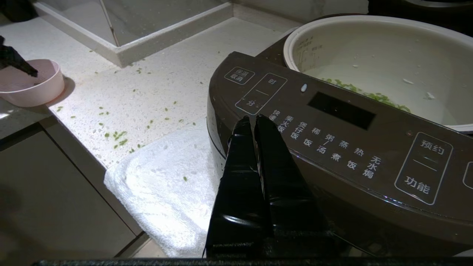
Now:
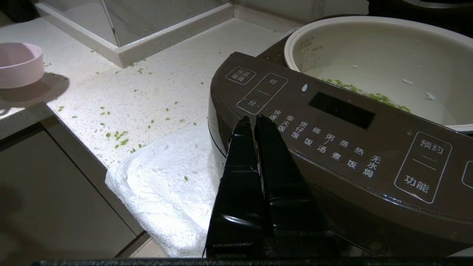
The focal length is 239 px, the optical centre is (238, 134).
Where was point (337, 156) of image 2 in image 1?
[337, 156]
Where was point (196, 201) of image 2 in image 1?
[195, 201]
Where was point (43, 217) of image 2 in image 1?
[42, 218]
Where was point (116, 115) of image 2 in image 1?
[115, 115]
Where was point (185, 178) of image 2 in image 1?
[184, 178]
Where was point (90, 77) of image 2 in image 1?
[89, 76]
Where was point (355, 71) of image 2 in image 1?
[355, 71]
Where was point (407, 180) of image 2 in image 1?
[407, 181]
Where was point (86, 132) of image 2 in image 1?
[85, 132]
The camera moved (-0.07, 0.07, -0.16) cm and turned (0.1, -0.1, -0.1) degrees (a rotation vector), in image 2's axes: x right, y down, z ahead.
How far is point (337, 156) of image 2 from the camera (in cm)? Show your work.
Match in image 1: (337, 156)
Lens distortion: small
Without the rotation = (337, 156) rotated by (-0.1, 0.1, 0.1) degrees = (337, 157)
Shift in y = 157 − 156 = 1 px, too small to triangulate
Depth ≈ 14.4 cm
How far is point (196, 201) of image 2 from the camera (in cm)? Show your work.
Match in image 1: (195, 201)
Lens distortion: small
Without the rotation = (195, 201) rotated by (-0.1, 0.1, 0.1) degrees = (195, 201)
Shift in x = 195 − 196 = -1 px, too small to triangulate
Depth ≈ 33.1 cm
